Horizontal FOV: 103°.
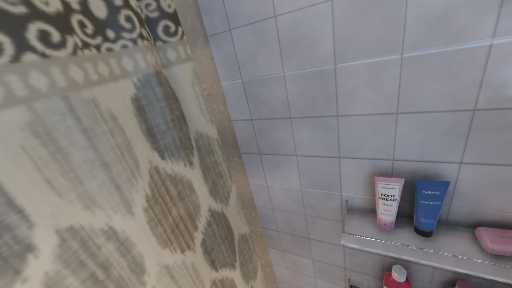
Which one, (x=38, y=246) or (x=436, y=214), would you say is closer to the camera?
(x=38, y=246)

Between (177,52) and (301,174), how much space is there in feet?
1.403

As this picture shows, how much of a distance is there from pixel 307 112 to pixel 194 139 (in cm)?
28.3

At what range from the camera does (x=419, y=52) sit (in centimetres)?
34.4

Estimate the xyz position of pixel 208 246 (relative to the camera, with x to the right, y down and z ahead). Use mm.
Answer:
(-125, 270, 544)

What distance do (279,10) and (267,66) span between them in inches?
4.26

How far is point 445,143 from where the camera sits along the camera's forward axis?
391 millimetres

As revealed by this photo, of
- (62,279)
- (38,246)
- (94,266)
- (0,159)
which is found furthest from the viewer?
(94,266)

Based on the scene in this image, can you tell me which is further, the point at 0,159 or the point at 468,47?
the point at 468,47

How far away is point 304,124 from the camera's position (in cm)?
49.6

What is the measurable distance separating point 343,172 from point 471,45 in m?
0.317

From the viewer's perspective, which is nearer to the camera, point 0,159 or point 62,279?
point 0,159

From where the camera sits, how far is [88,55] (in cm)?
30.8

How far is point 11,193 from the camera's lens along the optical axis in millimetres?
243

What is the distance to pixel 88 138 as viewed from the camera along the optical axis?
0.307 m

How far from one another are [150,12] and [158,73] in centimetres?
12.9

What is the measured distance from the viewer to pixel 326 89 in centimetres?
43.5

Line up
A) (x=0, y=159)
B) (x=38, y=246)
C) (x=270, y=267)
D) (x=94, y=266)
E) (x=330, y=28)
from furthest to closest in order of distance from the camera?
(x=270, y=267) > (x=330, y=28) > (x=94, y=266) > (x=38, y=246) > (x=0, y=159)

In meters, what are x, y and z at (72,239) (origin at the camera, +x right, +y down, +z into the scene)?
(-0.260, 0.136, 0.293)

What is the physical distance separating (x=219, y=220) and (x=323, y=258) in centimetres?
40.6

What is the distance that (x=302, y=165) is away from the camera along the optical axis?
21.89 inches

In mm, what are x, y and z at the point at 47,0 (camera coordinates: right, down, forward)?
(-268, -185, 266)

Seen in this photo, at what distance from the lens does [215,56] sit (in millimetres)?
509
